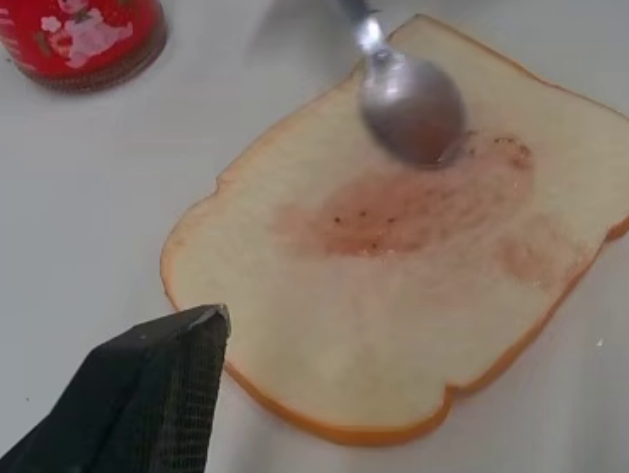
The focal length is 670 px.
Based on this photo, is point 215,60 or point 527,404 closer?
point 527,404

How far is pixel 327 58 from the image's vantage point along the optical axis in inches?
9.94

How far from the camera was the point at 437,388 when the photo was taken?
6.26 inches

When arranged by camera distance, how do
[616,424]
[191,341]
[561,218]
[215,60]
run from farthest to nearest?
[215,60] > [561,218] > [616,424] > [191,341]

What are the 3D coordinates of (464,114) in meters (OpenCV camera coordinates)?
(0.047, -0.038, 0.209)

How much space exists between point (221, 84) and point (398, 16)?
72 mm

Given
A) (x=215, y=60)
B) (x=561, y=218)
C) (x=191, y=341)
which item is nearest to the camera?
(x=191, y=341)

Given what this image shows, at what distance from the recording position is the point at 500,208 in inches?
7.29

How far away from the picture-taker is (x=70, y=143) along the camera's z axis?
0.825ft

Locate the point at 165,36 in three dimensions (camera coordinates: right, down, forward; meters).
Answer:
(-0.057, -0.078, 0.274)

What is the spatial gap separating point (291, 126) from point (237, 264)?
0.172ft

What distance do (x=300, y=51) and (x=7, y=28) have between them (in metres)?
0.098

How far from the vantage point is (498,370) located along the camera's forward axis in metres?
0.163

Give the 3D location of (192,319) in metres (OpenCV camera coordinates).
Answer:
(-0.016, 0.011, 0.093)

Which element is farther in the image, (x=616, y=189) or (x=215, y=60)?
(x=215, y=60)

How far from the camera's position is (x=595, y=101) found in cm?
20.6

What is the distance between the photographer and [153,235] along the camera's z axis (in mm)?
218

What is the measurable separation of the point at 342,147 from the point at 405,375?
0.078 m

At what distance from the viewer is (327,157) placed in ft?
0.681

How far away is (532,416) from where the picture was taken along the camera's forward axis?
158mm

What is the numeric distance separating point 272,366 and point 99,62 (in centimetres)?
14.2

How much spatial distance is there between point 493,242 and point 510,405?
0.146 feet

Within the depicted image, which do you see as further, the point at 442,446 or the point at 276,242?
the point at 276,242
